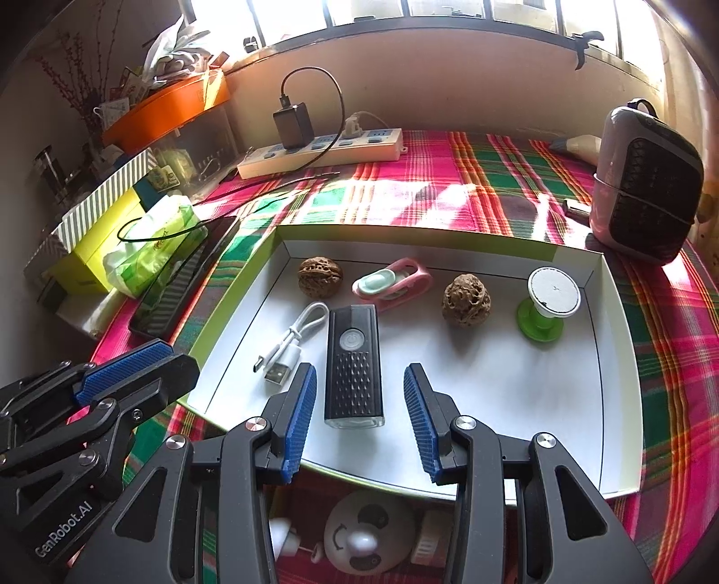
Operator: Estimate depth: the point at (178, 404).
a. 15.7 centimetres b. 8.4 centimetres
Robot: a
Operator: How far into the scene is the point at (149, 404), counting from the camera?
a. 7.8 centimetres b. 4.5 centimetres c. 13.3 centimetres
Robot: a
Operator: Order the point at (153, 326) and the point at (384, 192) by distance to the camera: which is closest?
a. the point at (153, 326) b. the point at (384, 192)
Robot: a
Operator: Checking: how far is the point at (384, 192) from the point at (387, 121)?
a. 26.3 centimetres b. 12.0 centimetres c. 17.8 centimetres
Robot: a
